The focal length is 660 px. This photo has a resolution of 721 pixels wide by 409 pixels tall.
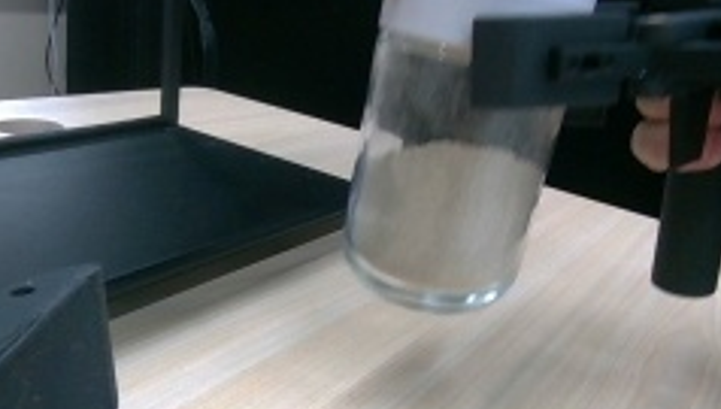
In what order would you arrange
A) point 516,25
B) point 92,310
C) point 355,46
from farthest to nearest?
point 355,46, point 516,25, point 92,310

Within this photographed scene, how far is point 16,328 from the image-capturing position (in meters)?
0.072

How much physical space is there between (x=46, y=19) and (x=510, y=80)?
183.3cm

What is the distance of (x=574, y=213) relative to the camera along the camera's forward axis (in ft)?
1.639

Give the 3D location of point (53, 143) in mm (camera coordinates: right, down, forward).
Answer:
(-205, -40, 443)

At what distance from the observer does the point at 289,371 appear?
0.856 feet

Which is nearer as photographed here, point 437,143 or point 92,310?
point 92,310

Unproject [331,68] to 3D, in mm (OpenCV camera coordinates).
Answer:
(-57, -272, 1338)

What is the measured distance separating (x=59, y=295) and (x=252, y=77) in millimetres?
1417

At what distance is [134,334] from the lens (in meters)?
0.271

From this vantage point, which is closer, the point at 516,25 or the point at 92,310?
the point at 92,310

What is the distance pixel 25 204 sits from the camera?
345 mm

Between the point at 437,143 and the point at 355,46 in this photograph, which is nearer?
the point at 437,143

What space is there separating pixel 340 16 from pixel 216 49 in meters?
0.340

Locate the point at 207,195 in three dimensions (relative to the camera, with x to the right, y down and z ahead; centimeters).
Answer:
(-8.9, -0.5, 38.4)

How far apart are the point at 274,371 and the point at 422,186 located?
99 mm

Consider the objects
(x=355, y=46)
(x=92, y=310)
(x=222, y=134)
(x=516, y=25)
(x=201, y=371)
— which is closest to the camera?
(x=92, y=310)

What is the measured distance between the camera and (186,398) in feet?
0.775

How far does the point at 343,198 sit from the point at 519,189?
7.75 inches

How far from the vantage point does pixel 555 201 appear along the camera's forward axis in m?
0.523

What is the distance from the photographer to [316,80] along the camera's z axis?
53.60 inches

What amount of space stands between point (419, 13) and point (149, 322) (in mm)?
170

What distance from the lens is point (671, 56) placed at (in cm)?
20.5
